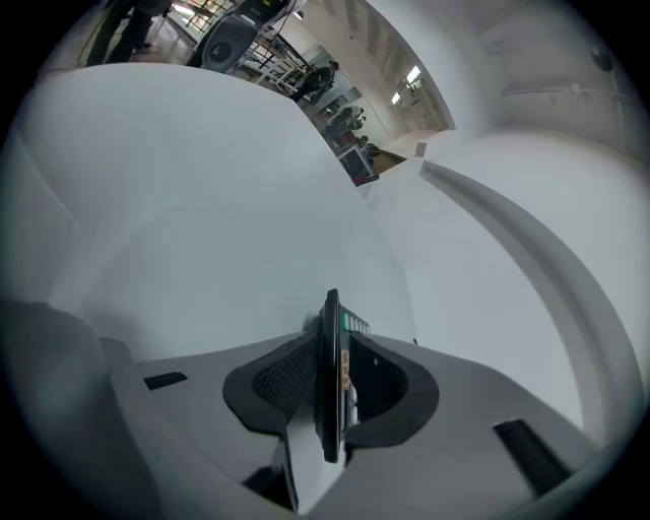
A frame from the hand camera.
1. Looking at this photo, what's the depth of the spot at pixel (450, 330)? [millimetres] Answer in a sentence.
The estimated depth of the spot at pixel (450, 330) from the camera is 432 mm.
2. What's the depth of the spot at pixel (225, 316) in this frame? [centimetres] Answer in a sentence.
The camera sees the spot at pixel (225, 316) at a depth of 8.9 cm.
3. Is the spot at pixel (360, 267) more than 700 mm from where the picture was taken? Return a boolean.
False
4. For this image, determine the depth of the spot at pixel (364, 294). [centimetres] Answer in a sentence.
Relative to the camera, the spot at pixel (364, 294) sits at a depth of 27.0 cm.
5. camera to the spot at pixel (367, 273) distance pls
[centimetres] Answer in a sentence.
The camera sees the spot at pixel (367, 273) at a depth of 31.5 cm.
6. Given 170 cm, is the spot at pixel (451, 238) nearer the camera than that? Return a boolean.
True
